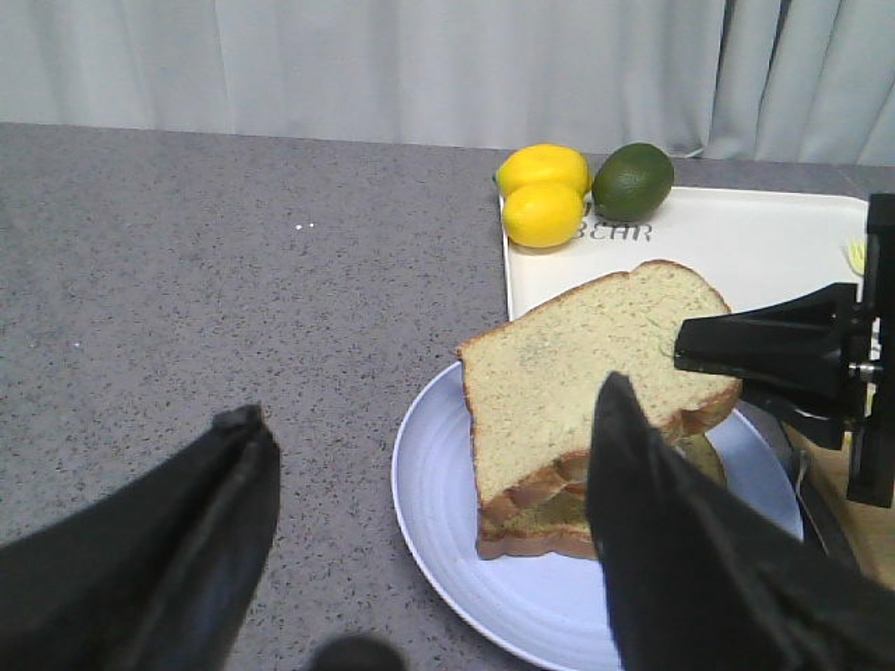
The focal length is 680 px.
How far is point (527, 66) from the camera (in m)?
0.71
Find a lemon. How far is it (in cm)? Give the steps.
Position in the image: (546, 210)
Edges: (502, 214), (582, 214)
Apparent span = 582 − 502 = 80 px
Actual span ≈ 6.9 cm
Distance = focal length × actual span ÷ apparent span = 680 × 6.9 ÷ 80 = 58.6 cm
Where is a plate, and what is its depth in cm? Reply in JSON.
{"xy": [539, 607], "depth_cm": 35.6}
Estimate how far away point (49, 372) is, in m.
0.47
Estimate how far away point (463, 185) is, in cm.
70.2
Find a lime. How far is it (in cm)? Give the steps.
Position in the image: (635, 178)
Edges: (600, 214), (662, 153)
Apparent span = √((662 − 600)² + (214 − 153)²) = 87 px
Actual span ≈ 7.7 cm
Distance = focal length × actual span ÷ apparent span = 680 × 7.7 ÷ 87 = 60.2 cm
